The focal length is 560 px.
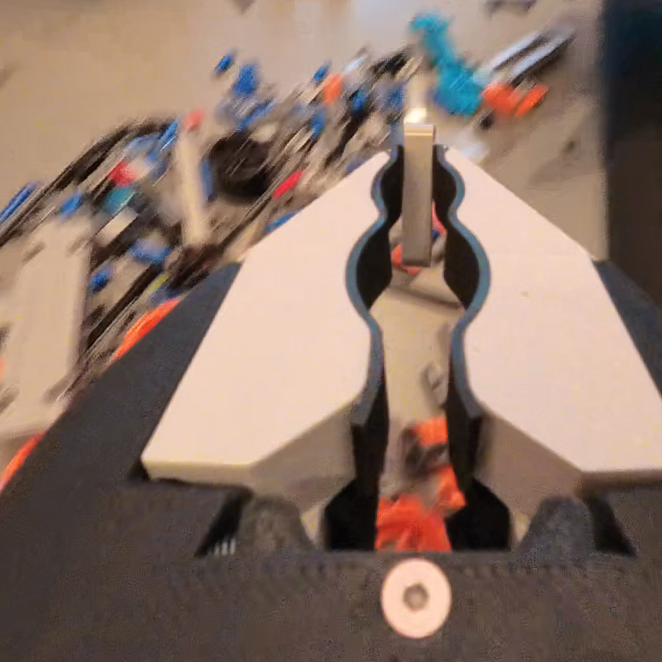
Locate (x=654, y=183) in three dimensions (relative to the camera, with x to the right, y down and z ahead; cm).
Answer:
(17.4, -7.9, 26.4)

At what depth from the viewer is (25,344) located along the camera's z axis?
234 millimetres

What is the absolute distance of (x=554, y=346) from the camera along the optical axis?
0.077m

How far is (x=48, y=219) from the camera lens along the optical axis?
271 mm

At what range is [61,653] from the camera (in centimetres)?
5.7

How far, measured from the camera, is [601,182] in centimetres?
28.9

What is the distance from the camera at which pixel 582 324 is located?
0.259 feet

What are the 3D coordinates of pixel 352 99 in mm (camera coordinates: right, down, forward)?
(13, -138, 307)

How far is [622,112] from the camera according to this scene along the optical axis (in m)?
0.292

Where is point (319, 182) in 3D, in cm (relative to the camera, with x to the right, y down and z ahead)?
(-0.4, -8.0, 28.4)

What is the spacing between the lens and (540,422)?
69 mm

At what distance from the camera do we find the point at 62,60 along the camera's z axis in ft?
1.064
